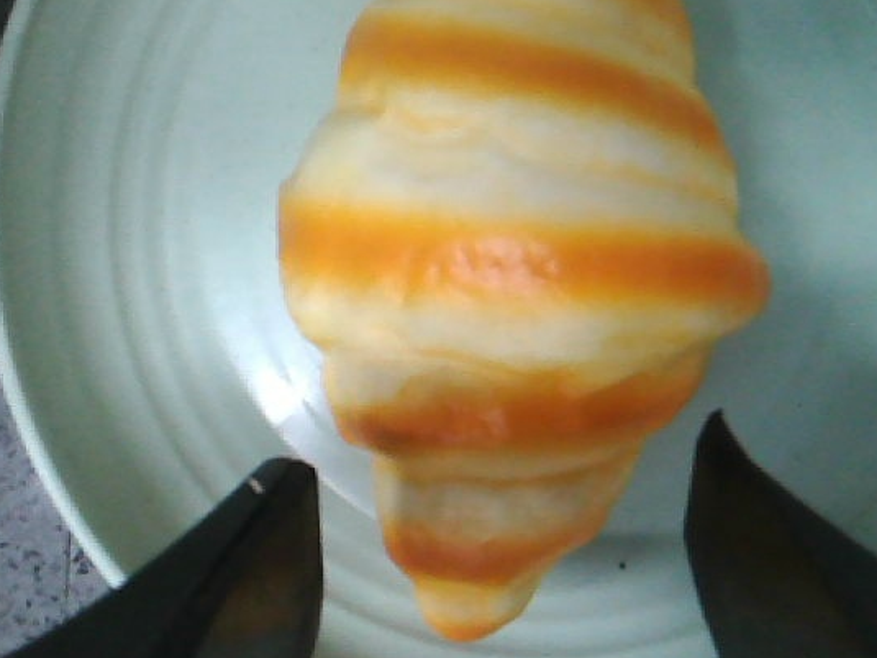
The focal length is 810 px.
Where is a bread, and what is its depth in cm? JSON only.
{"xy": [518, 265], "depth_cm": 11.5}
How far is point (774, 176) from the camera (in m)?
0.163
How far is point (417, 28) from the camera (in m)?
0.123
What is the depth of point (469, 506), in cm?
13.1
